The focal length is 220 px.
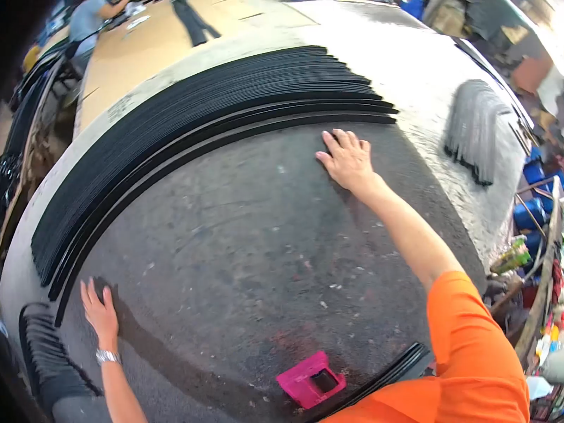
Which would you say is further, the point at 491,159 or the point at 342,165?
the point at 491,159

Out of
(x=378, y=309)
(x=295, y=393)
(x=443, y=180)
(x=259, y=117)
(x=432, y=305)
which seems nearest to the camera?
(x=432, y=305)

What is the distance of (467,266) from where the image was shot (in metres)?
0.427

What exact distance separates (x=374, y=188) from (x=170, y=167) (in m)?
0.441

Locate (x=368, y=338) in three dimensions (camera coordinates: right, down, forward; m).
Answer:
(0.177, 0.273, 0.381)

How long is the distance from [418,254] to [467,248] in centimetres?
32.8

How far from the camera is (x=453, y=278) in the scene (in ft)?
0.713

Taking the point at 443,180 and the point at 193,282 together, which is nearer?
the point at 193,282

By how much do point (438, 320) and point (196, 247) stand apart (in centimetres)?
44.0

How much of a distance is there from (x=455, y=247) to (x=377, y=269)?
0.258 m

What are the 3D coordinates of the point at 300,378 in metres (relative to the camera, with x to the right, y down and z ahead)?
(0.022, 0.316, 0.322)

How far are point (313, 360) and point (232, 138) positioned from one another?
0.506m

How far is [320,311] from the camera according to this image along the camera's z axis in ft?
1.297

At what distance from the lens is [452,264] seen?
0.841 feet

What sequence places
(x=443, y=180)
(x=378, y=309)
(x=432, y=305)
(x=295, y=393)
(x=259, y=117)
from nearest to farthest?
(x=432, y=305) → (x=295, y=393) → (x=378, y=309) → (x=259, y=117) → (x=443, y=180)

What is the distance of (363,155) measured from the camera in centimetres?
43.5

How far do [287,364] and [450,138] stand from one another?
2.933 ft

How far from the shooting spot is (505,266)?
1.047m

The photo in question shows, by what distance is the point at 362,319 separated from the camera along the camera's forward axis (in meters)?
0.390

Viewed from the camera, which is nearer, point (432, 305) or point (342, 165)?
point (432, 305)

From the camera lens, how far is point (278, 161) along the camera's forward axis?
0.471 m

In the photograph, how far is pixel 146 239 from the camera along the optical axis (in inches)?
16.40

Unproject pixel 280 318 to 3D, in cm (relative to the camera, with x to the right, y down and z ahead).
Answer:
(-0.9, 21.0, 39.1)
